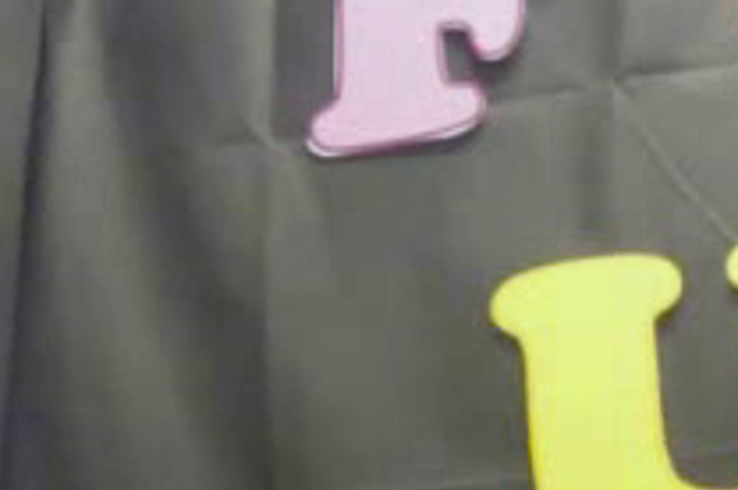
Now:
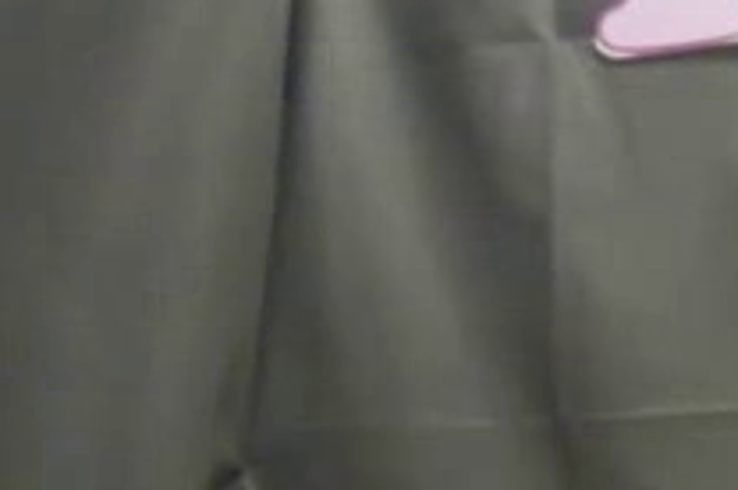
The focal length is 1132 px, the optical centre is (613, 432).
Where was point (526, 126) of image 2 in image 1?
[244, 224]
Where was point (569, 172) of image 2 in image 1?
[282, 268]
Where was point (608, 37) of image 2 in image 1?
[319, 137]
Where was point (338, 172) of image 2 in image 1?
[74, 270]
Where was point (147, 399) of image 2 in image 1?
out of view
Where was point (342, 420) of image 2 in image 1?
out of view
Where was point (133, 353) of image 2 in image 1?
out of view
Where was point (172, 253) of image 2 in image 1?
out of view
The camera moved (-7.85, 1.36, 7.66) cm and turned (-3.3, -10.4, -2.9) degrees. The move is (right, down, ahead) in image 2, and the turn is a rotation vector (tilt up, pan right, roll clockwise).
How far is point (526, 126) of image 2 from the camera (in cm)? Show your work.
Same point in image 1: (244, 224)
Lens distortion: too large to triangulate
Depth ≈ 106.8 cm
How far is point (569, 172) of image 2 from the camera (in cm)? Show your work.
Same point in image 1: (282, 268)
Lens distortion: too large to triangulate
Depth ≈ 103.6 cm
